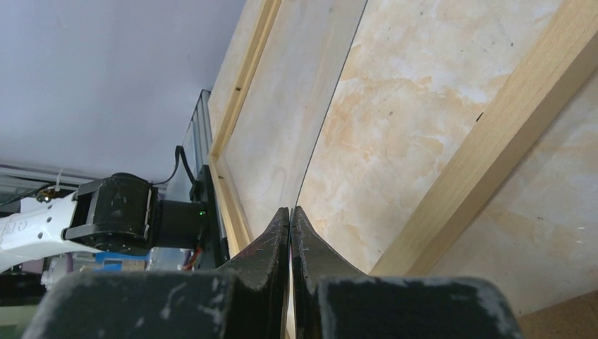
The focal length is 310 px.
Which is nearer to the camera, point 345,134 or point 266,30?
point 345,134

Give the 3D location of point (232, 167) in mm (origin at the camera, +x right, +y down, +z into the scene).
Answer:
(-85, -5, 388)

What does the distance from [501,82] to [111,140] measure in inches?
27.25

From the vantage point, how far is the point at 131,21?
49.5 cm

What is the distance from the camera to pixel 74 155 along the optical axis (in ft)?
2.063

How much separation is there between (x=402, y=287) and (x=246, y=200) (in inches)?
12.09

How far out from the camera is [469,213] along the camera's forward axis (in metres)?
0.123

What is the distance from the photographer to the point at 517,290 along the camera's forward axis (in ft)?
0.353

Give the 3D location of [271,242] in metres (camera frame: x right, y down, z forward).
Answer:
(-0.009, 0.023, 0.098)

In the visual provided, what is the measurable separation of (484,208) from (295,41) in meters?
0.238

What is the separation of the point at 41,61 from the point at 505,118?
25.78 inches

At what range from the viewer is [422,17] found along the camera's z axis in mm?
167

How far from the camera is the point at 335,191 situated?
0.677ft

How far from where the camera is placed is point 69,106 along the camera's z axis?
0.560m

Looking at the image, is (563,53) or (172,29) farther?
(172,29)

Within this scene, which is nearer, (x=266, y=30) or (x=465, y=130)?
(x=465, y=130)

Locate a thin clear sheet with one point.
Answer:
(331, 99)

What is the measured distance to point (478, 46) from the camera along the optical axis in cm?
13.7
